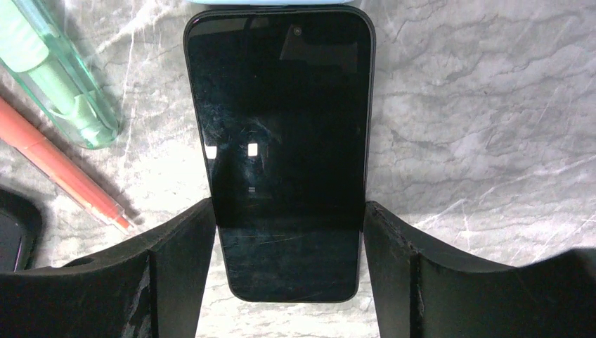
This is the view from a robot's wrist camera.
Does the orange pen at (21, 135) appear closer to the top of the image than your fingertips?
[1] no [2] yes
[2]

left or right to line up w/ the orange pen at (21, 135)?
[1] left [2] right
[1]

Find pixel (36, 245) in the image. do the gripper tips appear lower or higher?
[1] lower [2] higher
[2]

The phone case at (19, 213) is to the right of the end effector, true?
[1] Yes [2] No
[2]

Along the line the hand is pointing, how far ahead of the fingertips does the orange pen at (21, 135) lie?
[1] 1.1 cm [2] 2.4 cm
[1]

